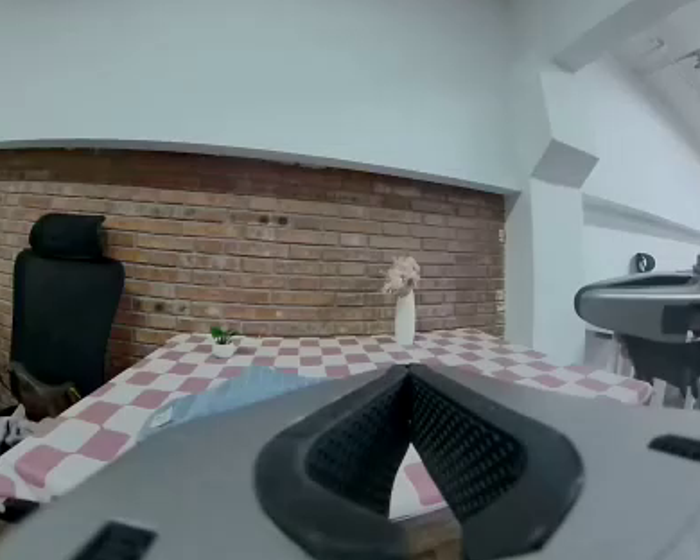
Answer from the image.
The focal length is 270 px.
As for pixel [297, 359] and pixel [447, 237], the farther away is pixel [447, 237].
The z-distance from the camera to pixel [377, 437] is 9 cm.
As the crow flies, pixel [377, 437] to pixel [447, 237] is 120 cm.
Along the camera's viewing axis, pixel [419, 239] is 115 cm out.
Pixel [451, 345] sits 96 cm from the camera.
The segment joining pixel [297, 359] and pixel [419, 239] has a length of 70 cm.
